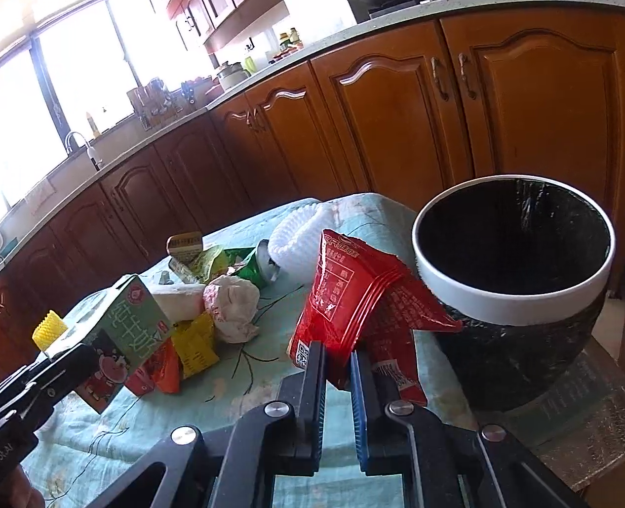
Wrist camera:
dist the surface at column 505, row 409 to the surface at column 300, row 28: 1.438 m
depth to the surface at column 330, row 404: 0.186 m
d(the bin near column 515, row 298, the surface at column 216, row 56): 2.510 m
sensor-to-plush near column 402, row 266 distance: not visible
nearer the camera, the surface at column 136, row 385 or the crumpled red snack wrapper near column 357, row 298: the crumpled red snack wrapper near column 357, row 298
